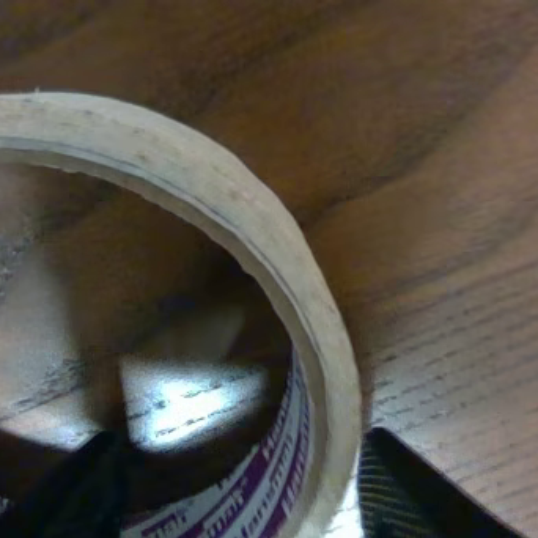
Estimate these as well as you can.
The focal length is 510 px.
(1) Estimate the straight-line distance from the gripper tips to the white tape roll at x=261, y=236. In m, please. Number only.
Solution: 0.05
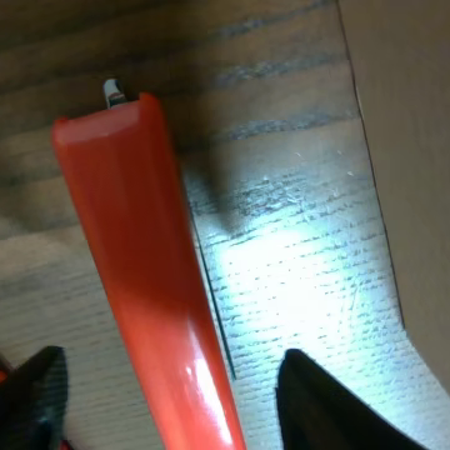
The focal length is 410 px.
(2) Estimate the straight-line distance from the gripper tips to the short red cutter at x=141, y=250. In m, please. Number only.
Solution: 0.03
